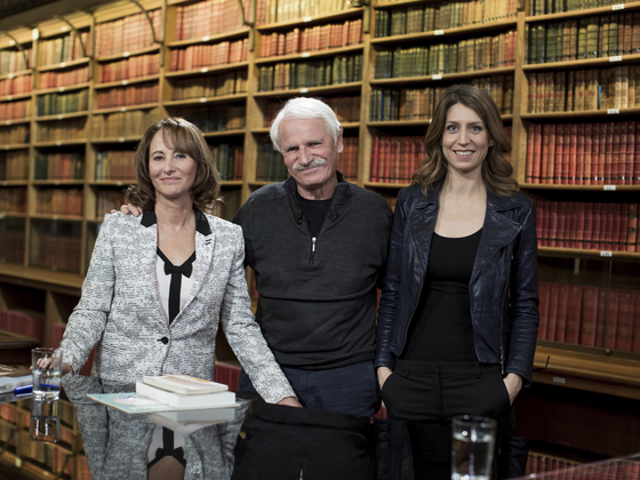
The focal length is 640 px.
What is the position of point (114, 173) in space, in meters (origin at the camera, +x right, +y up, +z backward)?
(-1.74, 0.57, -5.45)

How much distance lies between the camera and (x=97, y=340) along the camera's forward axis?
5.85ft

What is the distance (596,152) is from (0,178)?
5.86m

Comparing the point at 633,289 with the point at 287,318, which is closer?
the point at 287,318

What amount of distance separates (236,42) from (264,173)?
3.31 feet

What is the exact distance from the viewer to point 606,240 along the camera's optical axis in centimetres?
310

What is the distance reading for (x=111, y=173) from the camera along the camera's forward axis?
5487 mm

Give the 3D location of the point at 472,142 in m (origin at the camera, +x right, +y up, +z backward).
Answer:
(0.43, 0.28, -1.81)

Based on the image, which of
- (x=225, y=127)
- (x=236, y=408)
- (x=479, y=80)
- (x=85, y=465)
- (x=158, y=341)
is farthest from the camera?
(x=225, y=127)

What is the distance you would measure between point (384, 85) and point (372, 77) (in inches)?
3.6

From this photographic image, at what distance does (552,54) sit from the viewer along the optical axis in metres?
3.24

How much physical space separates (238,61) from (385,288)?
123 inches

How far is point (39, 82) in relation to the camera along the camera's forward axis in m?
6.26

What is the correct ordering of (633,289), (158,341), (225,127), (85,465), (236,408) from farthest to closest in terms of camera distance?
(225,127)
(633,289)
(158,341)
(236,408)
(85,465)

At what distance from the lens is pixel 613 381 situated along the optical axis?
8.96 feet

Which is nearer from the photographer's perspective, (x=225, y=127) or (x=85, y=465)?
(x=85, y=465)

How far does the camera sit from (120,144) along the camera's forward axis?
5.61m

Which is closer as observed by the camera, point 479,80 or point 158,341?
point 158,341

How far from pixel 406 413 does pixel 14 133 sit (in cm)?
604

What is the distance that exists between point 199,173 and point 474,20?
2197 mm

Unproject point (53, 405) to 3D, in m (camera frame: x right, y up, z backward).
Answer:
(-0.60, -0.37, -1.45)

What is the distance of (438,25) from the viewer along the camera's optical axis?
3.64 metres

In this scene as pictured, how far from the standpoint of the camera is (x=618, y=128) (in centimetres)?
308
